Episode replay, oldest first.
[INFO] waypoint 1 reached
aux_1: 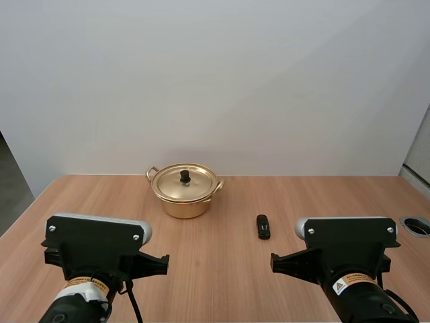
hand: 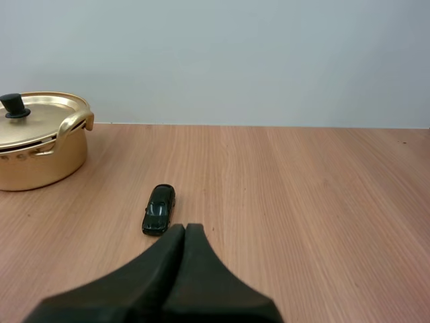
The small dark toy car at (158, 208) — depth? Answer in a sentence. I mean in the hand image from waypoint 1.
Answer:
In camera coordinates, the small dark toy car at (158, 208) has a depth of 0.279m.
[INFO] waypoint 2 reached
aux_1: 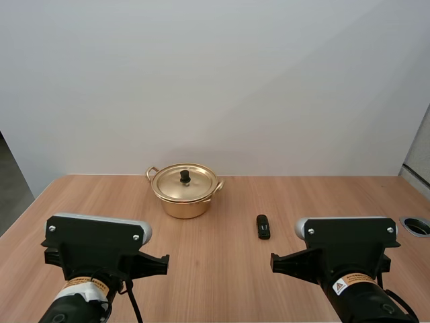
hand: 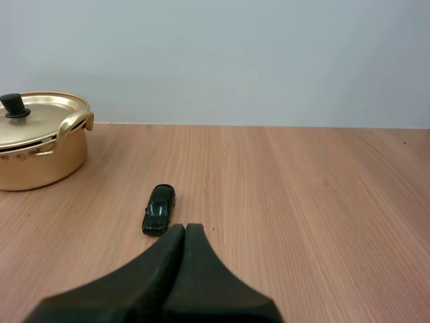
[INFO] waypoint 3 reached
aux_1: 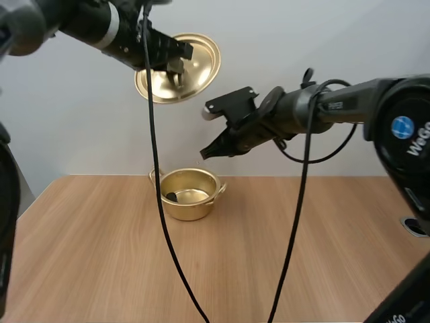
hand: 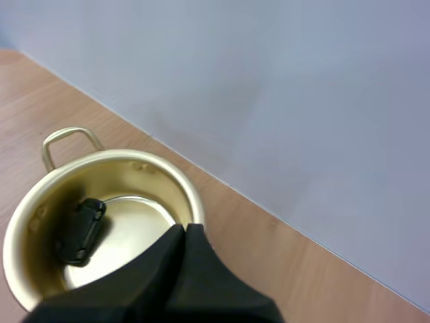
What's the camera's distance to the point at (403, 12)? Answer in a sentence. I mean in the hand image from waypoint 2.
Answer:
The distance from the camera to the point at (403, 12) is 0.382m.
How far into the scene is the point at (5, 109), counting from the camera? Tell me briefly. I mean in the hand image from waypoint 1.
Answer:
The point at (5, 109) is at a depth of 0.338m.
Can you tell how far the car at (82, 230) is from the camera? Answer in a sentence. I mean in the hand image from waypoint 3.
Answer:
Judging by eye, the car at (82, 230) is 0.220m from the camera.
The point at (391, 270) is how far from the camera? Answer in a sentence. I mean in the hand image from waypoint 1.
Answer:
The z-distance from the camera to the point at (391, 270) is 0.245m.
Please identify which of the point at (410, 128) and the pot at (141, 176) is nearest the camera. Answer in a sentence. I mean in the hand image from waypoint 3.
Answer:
Of the point at (410, 128) and the pot at (141, 176), the lower depth value goes to the point at (410, 128).
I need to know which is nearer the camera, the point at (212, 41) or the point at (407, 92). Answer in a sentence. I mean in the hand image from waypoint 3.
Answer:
Of the point at (212, 41) and the point at (407, 92), the camera is closer to the point at (407, 92).
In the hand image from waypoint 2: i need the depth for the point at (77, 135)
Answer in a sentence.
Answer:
The photo places the point at (77, 135) at a depth of 0.326m.
